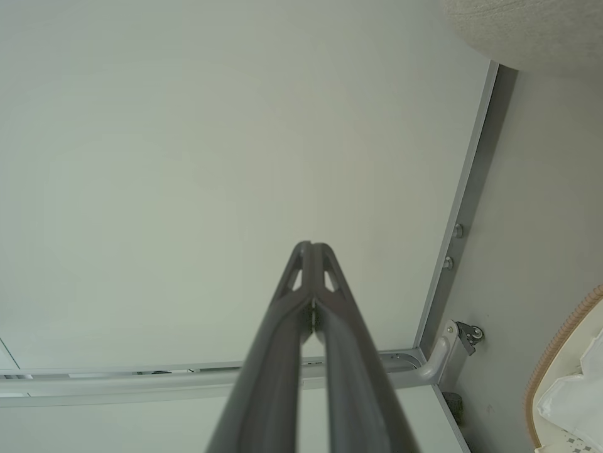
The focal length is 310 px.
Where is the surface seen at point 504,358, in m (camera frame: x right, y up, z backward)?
(0.458, -0.299, -0.682)

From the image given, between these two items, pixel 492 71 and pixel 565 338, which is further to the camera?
pixel 492 71

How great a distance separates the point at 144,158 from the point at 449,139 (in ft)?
2.116

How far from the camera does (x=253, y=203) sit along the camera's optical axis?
0.698m

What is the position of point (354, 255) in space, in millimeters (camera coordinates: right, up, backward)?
(136, -74, -786)

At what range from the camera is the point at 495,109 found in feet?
2.276

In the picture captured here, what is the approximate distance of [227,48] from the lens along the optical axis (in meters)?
0.553

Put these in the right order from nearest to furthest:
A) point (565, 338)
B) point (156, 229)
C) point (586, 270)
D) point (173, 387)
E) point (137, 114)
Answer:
point (565, 338) → point (586, 270) → point (137, 114) → point (156, 229) → point (173, 387)

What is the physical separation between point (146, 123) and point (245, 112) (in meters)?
0.195

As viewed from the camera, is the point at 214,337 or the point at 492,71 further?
the point at 214,337

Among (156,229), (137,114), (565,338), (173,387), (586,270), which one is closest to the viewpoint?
(565,338)

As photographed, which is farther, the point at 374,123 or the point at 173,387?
the point at 173,387

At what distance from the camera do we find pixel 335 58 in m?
0.573

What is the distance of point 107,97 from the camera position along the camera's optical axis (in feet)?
1.867

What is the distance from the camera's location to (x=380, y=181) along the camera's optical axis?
0.696m

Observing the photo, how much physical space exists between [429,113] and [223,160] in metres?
0.441

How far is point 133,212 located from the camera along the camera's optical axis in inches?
26.71

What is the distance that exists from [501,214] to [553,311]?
22.4cm

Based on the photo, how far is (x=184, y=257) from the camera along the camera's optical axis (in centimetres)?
74.4

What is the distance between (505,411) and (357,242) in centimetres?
50.5

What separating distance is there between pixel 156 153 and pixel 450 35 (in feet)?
2.022

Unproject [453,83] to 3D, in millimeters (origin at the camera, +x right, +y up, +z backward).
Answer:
(305, 285, -607)

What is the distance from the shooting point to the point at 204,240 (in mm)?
728
